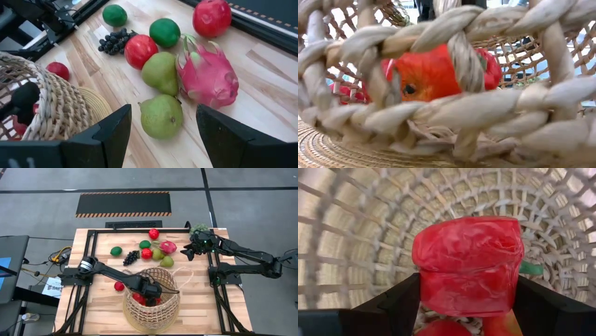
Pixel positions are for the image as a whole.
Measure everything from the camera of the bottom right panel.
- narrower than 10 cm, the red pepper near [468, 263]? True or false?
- true
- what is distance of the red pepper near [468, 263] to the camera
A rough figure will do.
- 0.09 m
